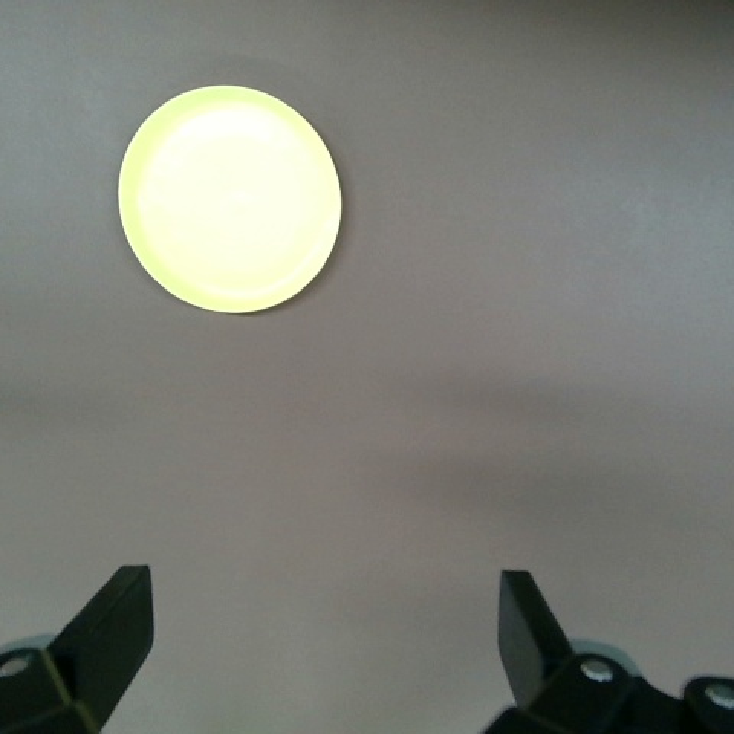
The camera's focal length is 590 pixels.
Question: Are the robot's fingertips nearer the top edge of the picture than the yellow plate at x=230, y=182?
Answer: No.

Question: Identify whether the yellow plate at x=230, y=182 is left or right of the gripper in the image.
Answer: Left.

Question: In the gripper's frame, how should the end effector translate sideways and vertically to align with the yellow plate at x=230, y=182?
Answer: 10.6 cm left; 17.8 cm up.

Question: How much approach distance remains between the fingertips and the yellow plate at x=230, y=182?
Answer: Around 36.5 cm.

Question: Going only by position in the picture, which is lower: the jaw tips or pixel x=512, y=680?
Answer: Pixel x=512, y=680.

